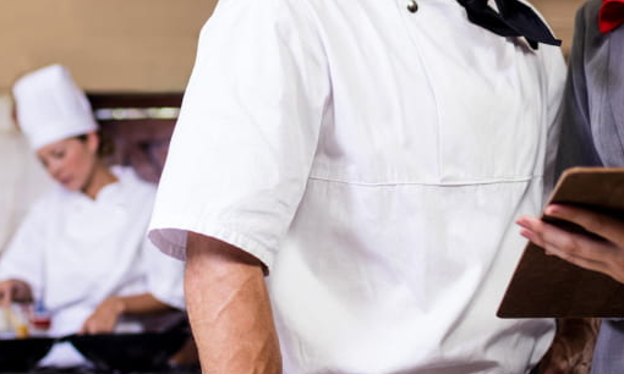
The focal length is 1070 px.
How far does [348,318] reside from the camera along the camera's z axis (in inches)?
48.3

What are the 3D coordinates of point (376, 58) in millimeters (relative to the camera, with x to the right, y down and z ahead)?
(75, -152, 1264)

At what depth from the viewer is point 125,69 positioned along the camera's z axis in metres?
6.41

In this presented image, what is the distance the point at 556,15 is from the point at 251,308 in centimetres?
632

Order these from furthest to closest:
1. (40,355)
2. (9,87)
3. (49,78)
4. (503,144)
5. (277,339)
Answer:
1. (9,87)
2. (49,78)
3. (40,355)
4. (503,144)
5. (277,339)

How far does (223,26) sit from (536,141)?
441mm

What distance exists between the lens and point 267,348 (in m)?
1.09

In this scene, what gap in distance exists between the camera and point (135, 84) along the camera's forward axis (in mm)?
6406

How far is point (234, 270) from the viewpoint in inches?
43.2

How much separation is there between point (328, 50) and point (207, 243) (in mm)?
274

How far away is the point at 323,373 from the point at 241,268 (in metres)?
0.19

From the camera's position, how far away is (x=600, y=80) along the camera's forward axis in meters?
1.24

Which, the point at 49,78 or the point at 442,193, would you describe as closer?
the point at 442,193

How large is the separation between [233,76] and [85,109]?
10.2 feet

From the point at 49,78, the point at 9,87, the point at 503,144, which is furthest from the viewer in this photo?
the point at 9,87

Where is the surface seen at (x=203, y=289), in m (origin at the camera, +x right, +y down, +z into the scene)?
(-0.11, 0.11, 1.11)

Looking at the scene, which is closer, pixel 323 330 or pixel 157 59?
pixel 323 330

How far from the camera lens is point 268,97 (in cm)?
114

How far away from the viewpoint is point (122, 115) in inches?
256

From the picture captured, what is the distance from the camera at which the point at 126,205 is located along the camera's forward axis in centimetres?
421

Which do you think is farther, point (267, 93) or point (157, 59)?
point (157, 59)

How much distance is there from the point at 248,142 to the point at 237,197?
6cm

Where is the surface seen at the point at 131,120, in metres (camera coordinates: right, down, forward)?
(-1.10, -0.40, 6.49)
